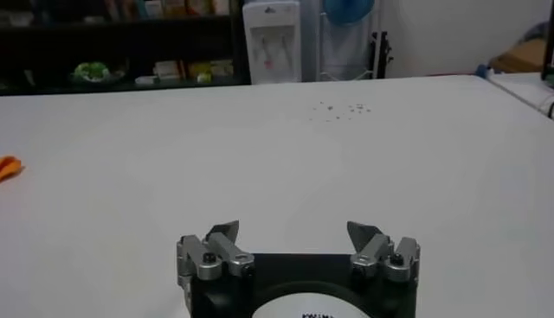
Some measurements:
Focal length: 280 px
Give me the range from the camera to the point at x=446, y=33.
Answer: 1794 mm
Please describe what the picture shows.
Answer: A black and grey robotic gripper faces a mostly empty white table, with dark shelves and a white water dispenser in the background.
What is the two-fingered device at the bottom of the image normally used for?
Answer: It is normally used for grasping and holding objects.
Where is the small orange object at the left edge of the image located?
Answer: On the white table.
